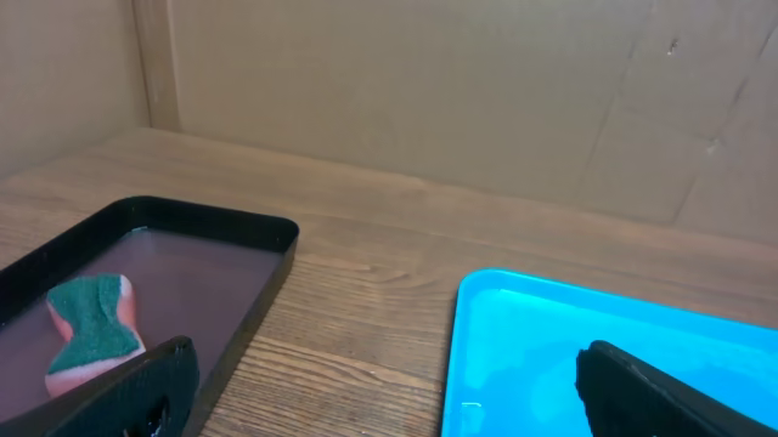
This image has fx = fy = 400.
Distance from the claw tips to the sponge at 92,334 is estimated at 25.7 cm.
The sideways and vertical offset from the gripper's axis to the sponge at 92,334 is 19.5 cm to the left and 10.9 cm down.
